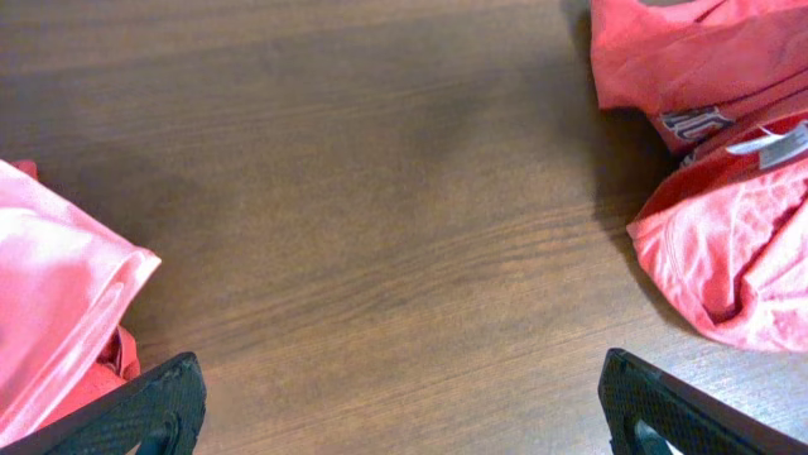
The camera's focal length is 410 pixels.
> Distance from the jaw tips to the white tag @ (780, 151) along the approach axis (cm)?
Roughly 20.3 cm.
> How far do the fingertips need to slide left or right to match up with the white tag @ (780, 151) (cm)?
25.8 cm right, roughly.
